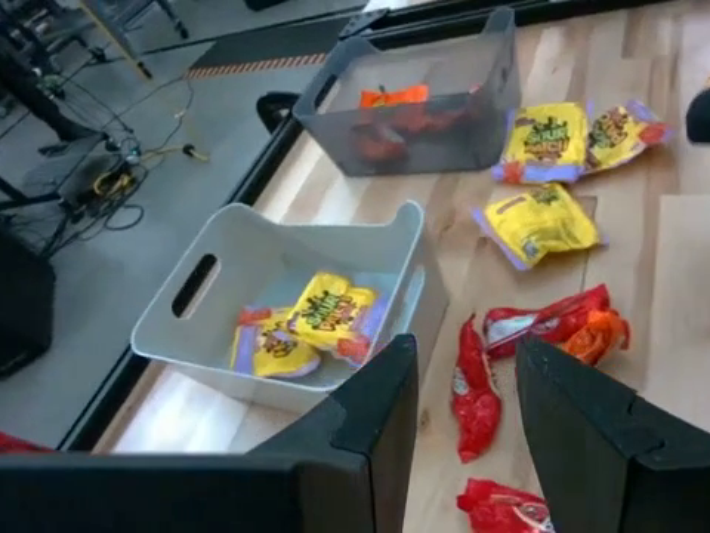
**Switching this landscape shot to portrait by rotating it 90 degrees to the left, is the yellow candy at [269, 354] below or above the packet at [536, 222]?**
Below.

**Looking at a see-through print of this image from the printed side, is the yellow candy at [269, 354] to the right or left of the packet at [536, 222]?**
Left.

**Counting pixel rows from the top of the image, which of the packet at [536, 222] or the yellow candy at [269, 354] has the lower row index?**
The packet.

**Rotate this image 180 degrees: would the yellow candy at [269, 354] then appear lower than the packet at [536, 222]?**
No.

